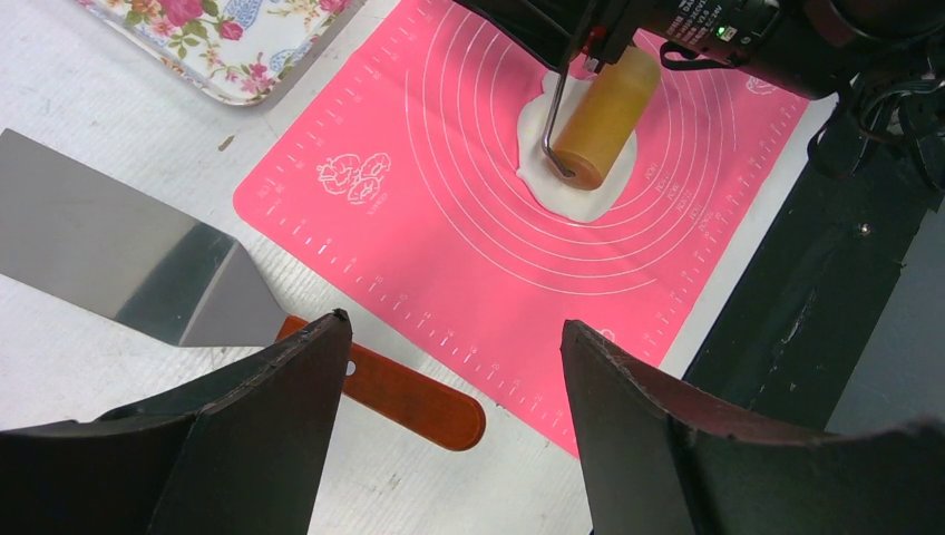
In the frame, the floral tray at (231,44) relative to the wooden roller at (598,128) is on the left.
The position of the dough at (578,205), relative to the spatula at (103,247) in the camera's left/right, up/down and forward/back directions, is 28.5 centimeters to the right, 3.4 centimeters up and 7.4 centimeters forward.
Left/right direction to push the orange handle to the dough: right.
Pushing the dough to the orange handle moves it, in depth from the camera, closer
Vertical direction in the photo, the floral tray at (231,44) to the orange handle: down.
